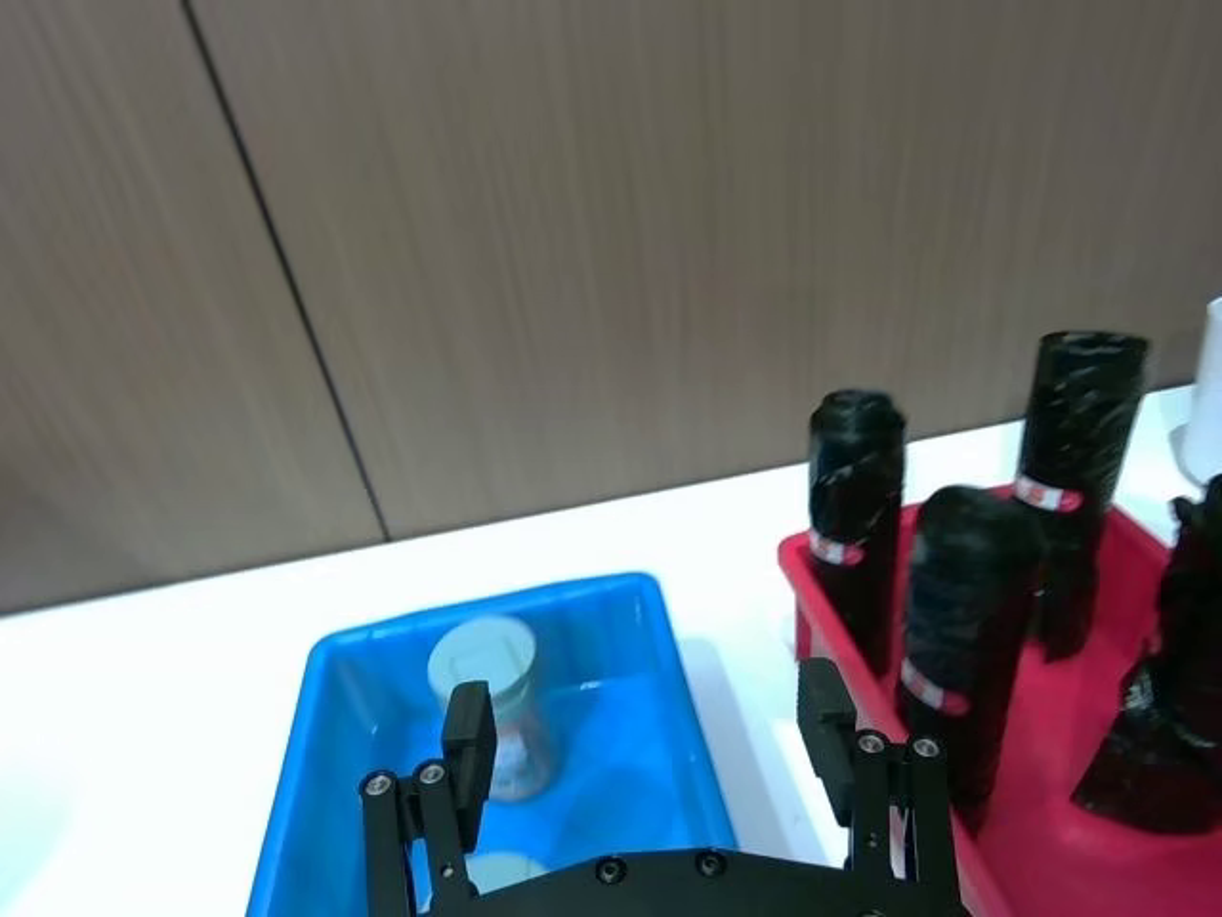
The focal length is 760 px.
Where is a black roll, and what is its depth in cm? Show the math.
Position in the image: (854, 425)
Opposite edges: (811, 530), (897, 532)
Size in the image = sqrt((897 - 811)^2 + (532 - 530)^2) = 86 px
Real size: about 3.9 cm
Distance = focal length * real size / size in the image = 760 * 3.9 / 86 = 34.5 cm
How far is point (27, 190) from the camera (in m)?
0.410
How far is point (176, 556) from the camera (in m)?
0.544
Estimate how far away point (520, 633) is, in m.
0.350
